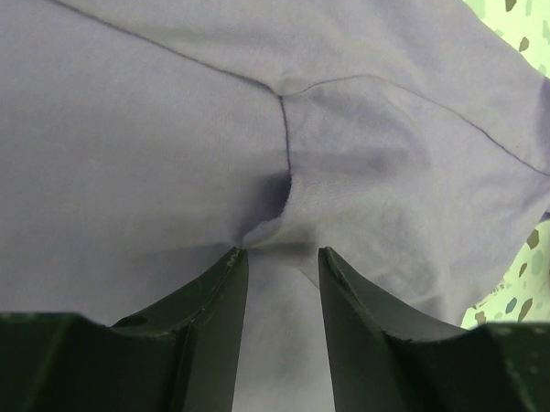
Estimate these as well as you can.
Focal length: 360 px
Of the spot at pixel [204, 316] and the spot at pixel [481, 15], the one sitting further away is the spot at pixel [481, 15].
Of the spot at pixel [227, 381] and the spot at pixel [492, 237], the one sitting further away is the spot at pixel [492, 237].
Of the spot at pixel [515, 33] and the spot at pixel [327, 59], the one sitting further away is the spot at pixel [515, 33].
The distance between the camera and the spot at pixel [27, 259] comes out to 12.2cm.
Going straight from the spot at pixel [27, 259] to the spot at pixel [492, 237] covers 26.6cm.
